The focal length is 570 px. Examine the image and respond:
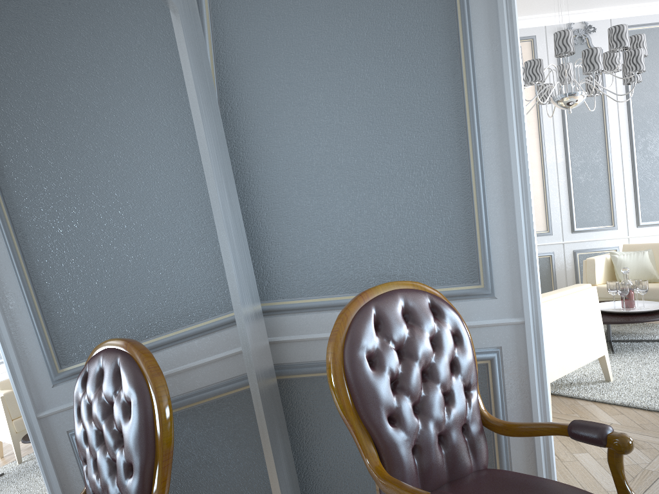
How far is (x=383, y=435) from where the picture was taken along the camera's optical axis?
1341mm

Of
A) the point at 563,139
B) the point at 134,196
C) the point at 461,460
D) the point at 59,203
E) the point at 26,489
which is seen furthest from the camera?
the point at 563,139

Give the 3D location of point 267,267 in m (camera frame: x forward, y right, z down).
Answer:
(1.75, -0.19, 0.09)

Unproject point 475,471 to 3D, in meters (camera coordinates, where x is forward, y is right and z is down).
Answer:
(1.49, 0.38, 0.61)

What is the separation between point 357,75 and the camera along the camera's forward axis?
5.66 feet

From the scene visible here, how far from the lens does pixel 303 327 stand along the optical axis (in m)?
1.75

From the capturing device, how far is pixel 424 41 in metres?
1.71

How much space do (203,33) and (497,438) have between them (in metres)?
1.48

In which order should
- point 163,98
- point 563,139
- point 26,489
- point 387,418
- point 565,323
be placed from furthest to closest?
point 563,139
point 565,323
point 387,418
point 163,98
point 26,489

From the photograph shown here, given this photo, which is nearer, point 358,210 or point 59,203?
point 59,203

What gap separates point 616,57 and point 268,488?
12.8 feet

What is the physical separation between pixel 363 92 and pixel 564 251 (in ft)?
13.6

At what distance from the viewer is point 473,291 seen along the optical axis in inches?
67.1

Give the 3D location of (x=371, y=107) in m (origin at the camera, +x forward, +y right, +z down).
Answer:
(1.72, 0.13, -0.39)

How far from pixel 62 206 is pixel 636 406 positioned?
2.84 meters

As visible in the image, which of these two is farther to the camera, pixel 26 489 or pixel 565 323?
pixel 565 323

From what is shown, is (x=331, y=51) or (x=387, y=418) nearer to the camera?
(x=387, y=418)

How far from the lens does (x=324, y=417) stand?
69.0 inches

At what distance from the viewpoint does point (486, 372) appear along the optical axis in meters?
1.73

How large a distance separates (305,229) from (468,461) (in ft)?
2.59

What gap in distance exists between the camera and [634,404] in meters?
2.76

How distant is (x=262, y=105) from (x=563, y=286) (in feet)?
14.3

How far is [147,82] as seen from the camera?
111 cm
